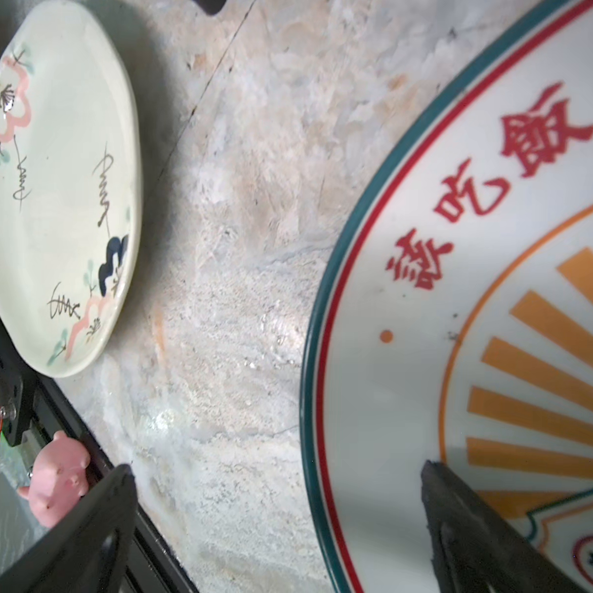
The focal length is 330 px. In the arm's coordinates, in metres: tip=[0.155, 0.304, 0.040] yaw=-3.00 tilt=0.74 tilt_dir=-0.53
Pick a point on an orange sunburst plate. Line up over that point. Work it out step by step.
Orange sunburst plate: at (556, 313)
Where the gripper would land: (303, 456)
Offset right in the picture ≈ 0.063 m
Offset up in the picture ≈ 0.047 m
Picture right, in the arm's axes = (cos(yaw), sin(yaw)) = (cos(-3.00), sin(-3.00)) = (-0.990, -0.141)
Picture up, in the arm's axes = (-sin(yaw), cos(yaw)) = (0.141, -0.990)
Move = offset right × picture right + offset up × picture up = 0.063 × (-0.990, -0.141) + 0.047 × (0.141, -0.990) = (-0.056, -0.055) m
New position = tip + move = (0.155, 0.304) + (-0.056, -0.055) = (0.099, 0.249) m
Distance to move = √((-0.056)² + (-0.055)²) = 0.078 m
Lined up before moving (within 0.02 m)? 0.078 ≥ 0.02, so no
